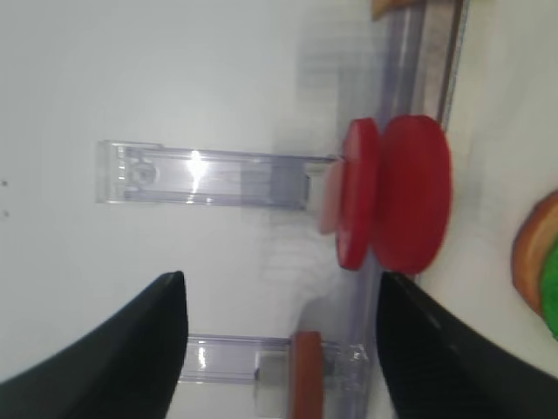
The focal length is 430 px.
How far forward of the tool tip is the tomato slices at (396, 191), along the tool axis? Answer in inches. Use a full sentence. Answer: The forward distance from the fingertips along the approach axis to the tomato slices at (396, 191) is 3.6 inches.
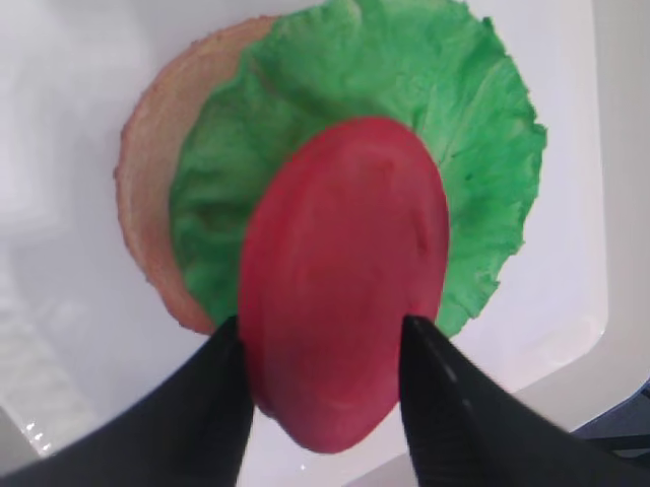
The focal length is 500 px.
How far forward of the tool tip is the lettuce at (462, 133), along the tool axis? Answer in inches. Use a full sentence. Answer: The forward distance from the fingertips along the approach axis to the lettuce at (462, 133) is 1.5 inches.
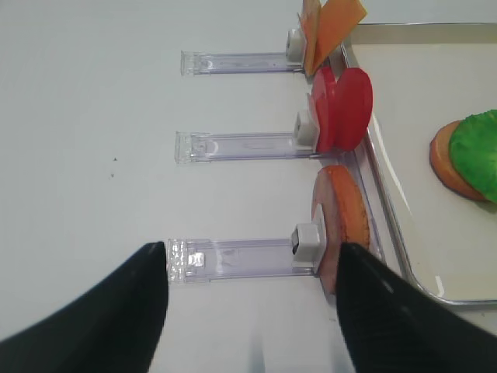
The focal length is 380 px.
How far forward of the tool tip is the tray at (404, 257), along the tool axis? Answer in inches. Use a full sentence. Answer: The forward distance from the fingertips along the approach axis to the tray at (404, 257) is 7.0 inches.
